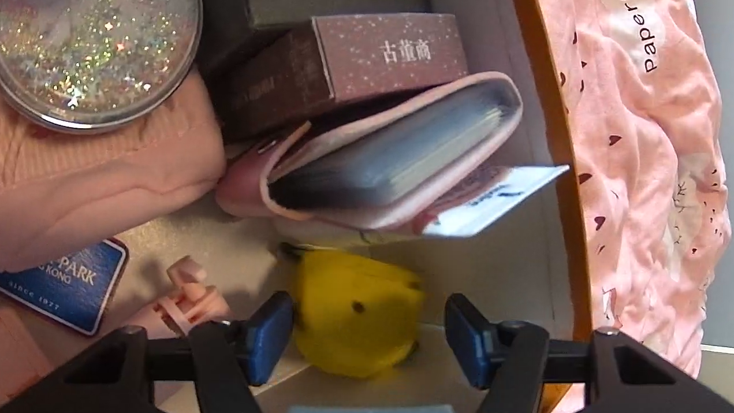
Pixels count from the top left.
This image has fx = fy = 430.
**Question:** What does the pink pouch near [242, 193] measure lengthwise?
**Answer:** 3.7 inches

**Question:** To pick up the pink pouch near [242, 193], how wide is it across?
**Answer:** 1.0 inches

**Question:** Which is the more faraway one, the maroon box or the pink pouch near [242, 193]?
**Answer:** The pink pouch

